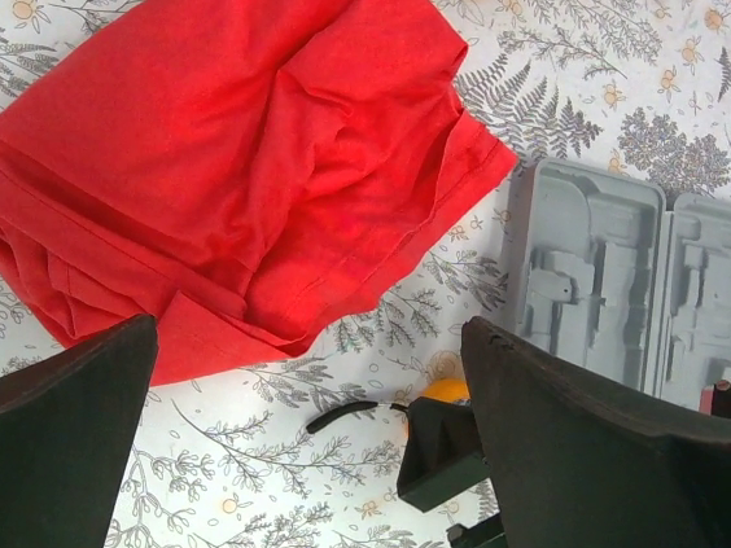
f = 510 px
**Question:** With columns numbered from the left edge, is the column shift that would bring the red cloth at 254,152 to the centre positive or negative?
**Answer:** positive

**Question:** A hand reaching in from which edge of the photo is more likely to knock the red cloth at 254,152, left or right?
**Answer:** left

